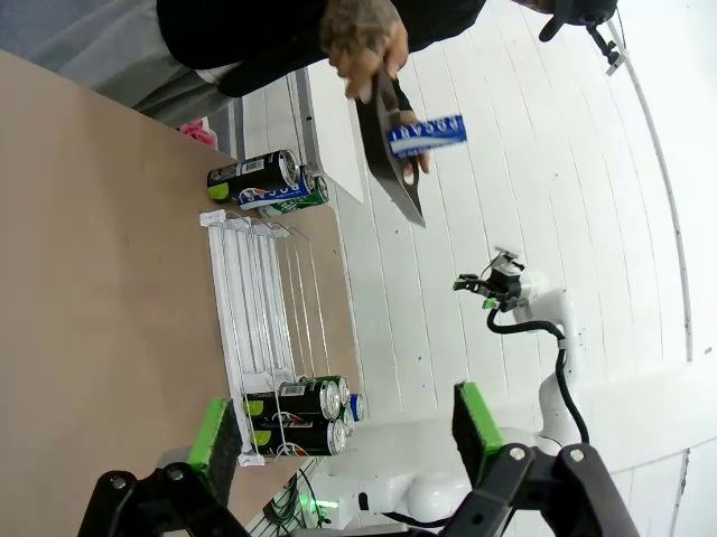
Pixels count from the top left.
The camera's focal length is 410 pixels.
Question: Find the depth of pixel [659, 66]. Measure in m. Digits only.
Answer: 1.79

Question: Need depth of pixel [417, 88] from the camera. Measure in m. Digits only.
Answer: 2.16

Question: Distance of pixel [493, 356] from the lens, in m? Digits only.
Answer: 2.01

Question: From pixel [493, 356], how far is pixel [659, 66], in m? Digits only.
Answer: 2.11

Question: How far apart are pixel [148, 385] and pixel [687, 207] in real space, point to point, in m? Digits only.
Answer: 2.55

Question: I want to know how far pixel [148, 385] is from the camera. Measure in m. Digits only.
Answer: 0.40

